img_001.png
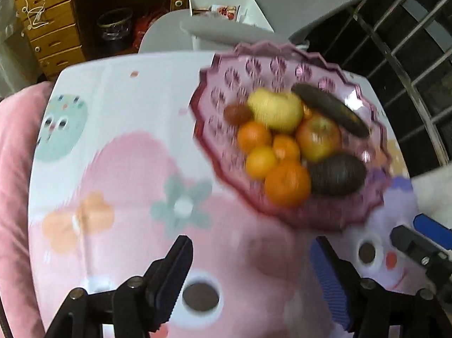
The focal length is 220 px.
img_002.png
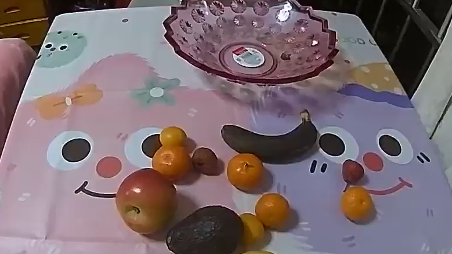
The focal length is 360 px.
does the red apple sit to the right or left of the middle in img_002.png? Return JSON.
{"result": "left"}
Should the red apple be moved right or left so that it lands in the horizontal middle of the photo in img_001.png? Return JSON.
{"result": "left"}
